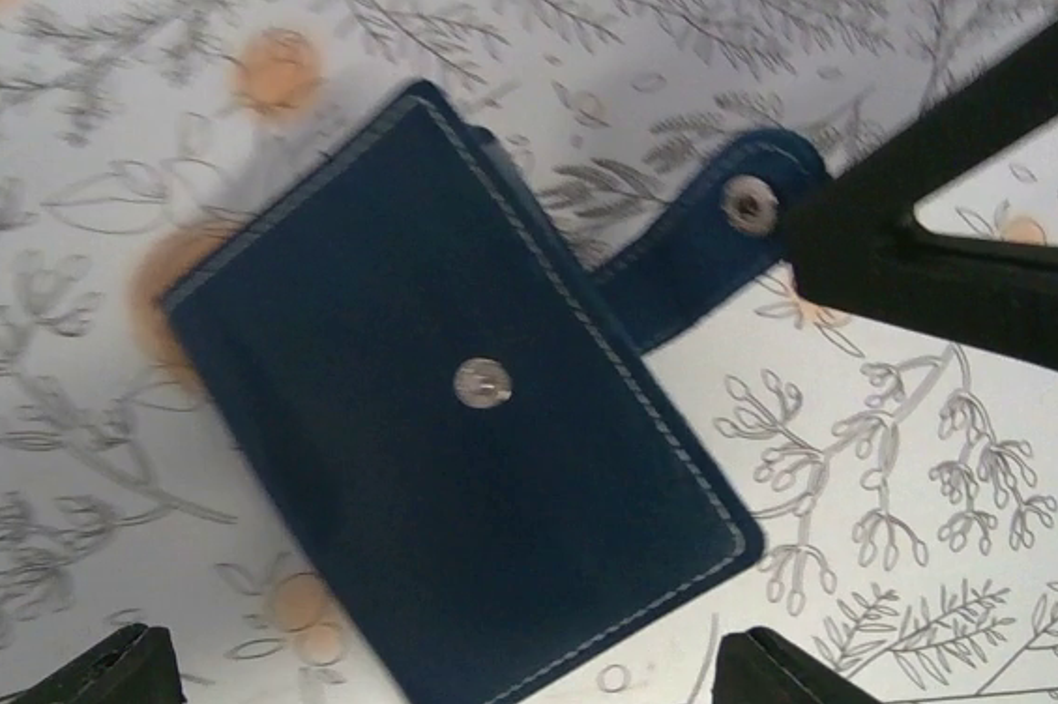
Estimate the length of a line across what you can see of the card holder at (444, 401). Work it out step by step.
Physical span ≈ 11.3 cm
Edges: (276, 508), (825, 179)
Apparent span = √((825 - 276)² + (508 - 179)²) = 640 px
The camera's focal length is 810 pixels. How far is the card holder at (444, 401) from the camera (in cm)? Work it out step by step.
Depth = focal length × physical span / apparent span = 810 × 11.3 / 640 = 14.3 cm
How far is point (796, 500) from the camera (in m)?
0.183
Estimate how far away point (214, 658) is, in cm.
16.6
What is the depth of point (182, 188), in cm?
18.0
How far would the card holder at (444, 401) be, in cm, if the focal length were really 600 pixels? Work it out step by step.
Depth = focal length × physical span / apparent span = 600 × 11.3 / 640 = 10.6 cm
